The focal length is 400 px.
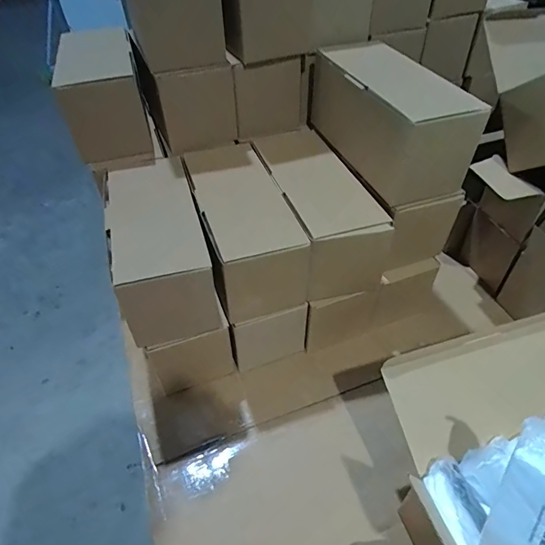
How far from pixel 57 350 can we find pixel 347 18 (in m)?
1.46

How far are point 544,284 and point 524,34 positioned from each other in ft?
1.01

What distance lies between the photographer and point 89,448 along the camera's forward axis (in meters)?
1.21

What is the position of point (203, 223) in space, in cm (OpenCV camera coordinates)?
(-7.1, -5.0, 41.7)

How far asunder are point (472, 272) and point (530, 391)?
11.39 inches

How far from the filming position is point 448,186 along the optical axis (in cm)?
44.2

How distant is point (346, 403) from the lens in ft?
1.60

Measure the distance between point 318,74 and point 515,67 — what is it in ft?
0.80

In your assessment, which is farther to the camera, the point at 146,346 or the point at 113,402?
the point at 113,402

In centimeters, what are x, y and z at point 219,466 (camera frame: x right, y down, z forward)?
(-5.8, 21.2, 44.1)

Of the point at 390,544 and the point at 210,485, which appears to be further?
the point at 210,485

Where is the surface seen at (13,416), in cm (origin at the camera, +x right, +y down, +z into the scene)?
(-84.2, 46.8, 131.2)

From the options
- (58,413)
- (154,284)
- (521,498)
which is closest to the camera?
(521,498)

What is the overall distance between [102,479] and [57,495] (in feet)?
0.39

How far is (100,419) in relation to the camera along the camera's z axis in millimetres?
1286

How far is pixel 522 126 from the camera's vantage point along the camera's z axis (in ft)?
1.53

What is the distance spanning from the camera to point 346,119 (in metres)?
0.48

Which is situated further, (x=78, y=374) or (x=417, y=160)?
(x=78, y=374)

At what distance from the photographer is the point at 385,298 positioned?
0.51 m

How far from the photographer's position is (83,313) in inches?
65.80

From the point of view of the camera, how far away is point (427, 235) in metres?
0.50

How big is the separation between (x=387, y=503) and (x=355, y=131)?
1.335 ft

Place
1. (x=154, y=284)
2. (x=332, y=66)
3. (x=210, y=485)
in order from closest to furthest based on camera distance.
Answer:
(x=154, y=284) → (x=210, y=485) → (x=332, y=66)
